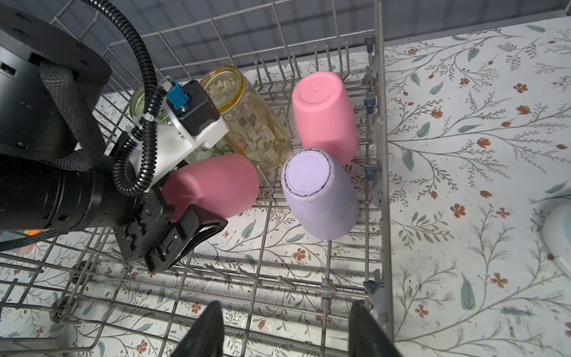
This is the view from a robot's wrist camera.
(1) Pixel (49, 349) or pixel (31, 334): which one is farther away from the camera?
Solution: Pixel (31, 334).
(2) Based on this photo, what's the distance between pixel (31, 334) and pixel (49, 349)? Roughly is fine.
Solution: 8 in.
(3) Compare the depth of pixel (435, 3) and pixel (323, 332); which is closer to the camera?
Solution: Pixel (323, 332).
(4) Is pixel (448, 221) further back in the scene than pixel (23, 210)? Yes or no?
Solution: Yes.
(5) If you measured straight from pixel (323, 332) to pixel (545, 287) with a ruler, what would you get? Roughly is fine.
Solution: 9 in.
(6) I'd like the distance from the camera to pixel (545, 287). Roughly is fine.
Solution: 10 in.
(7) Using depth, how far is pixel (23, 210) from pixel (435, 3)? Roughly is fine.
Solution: 24 in.
